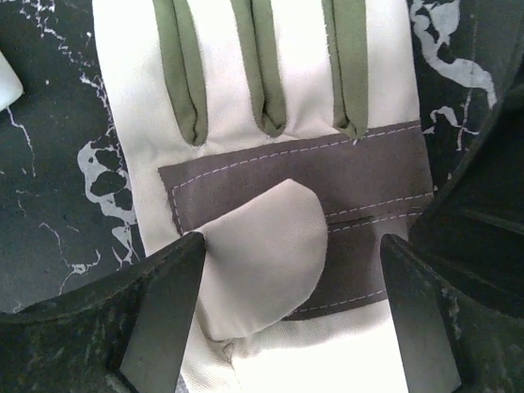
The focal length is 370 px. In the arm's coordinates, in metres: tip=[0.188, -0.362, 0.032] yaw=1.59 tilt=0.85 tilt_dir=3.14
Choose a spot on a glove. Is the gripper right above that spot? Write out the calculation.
Glove: pixel (260, 85)
Going straight down, the gripper lands at: (292, 242)
Gap right in the picture ≈ -0.014 m
Gap up in the picture ≈ 0.065 m
Picture right, in the arm's axes = (cos(yaw), sin(yaw)) = (cos(1.59), sin(1.59)) = (-0.019, 1.000)
Picture up, in the arm's axes = (-sin(yaw), cos(yaw)) = (-1.000, -0.019)
Move = gap right * picture right + gap up * picture up = -0.014 * (-0.019, 1.000) + 0.065 * (-1.000, -0.019) = (-0.065, -0.015) m
Target = tip + move = (0.188, -0.362) + (-0.065, -0.015) = (0.123, -0.377) m
Length of the move = sqrt((-0.065)^2 + (-0.015)^2) = 0.067 m
Lined up (within 0.02 m)? 0.067 >= 0.02, so no
